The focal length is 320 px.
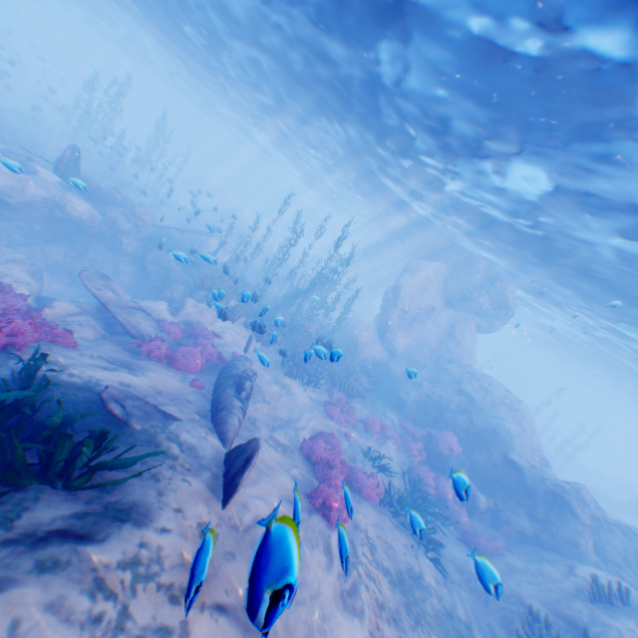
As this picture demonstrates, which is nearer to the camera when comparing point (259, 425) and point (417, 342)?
point (259, 425)

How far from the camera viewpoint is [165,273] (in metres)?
19.5

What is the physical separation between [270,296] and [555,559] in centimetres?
2144

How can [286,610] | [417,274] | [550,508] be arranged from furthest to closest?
[417,274]
[550,508]
[286,610]

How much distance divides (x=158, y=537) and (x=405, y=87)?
14440 mm

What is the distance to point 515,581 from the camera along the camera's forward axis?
35.2 feet

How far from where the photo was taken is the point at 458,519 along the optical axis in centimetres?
1359

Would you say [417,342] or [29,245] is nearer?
[29,245]

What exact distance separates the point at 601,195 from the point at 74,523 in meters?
14.9

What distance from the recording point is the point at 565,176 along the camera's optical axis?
10.6 metres

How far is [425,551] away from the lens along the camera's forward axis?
1041 cm

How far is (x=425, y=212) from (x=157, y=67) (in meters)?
38.8

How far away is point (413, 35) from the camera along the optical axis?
9.21m

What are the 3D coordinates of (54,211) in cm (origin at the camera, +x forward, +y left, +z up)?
(1712, 1421, 575)

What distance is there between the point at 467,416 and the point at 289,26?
20547mm

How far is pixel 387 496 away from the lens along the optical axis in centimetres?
1190

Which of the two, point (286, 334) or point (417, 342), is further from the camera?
point (417, 342)

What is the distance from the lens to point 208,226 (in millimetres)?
16734

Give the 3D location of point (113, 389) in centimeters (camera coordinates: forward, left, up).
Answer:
(619, 399, -136)

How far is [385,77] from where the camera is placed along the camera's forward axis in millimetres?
11852

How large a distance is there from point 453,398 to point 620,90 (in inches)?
648

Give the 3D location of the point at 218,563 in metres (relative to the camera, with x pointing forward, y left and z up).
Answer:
(3.86, 1.21, -2.96)

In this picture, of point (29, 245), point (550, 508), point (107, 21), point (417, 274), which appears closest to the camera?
point (550, 508)
